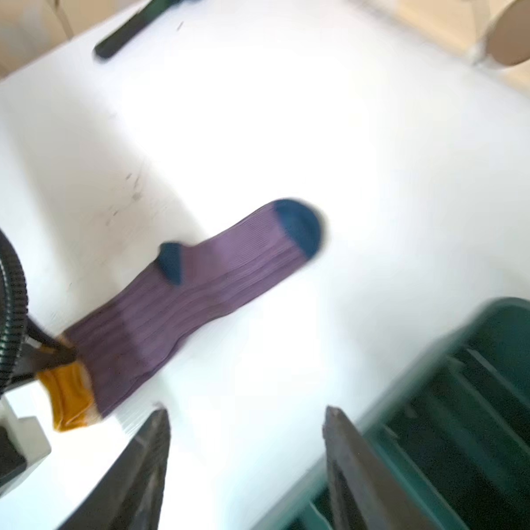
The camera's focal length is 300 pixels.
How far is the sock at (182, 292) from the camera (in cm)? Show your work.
Physical span ≈ 27.0 cm
Edges: (85, 367), (301, 202)
Apparent span = √((301 − 85)² + (367 − 202)²) = 272 px
Distance from the camera = focal length × physical span / apparent span = 300 × 27.0 / 272 = 29.8 cm
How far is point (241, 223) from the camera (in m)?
0.330
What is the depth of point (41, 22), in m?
0.517
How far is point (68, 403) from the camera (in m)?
0.254
